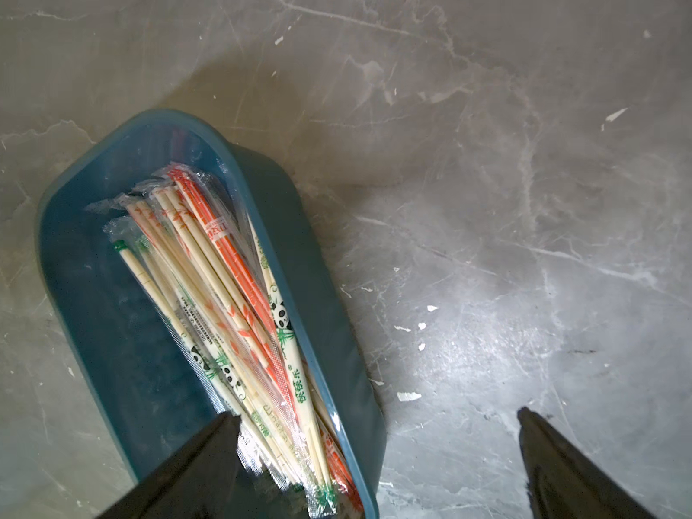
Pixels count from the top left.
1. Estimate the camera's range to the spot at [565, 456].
About 6.4 centimeters from the camera.
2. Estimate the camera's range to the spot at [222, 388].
About 21.2 centimeters from the camera.
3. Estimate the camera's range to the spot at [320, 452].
About 18.4 centimeters from the camera.
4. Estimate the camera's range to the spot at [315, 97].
About 18.2 centimeters from the camera.
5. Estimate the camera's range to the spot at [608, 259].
About 14.3 centimeters from the camera.
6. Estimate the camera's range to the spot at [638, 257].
About 13.8 centimeters from the camera.
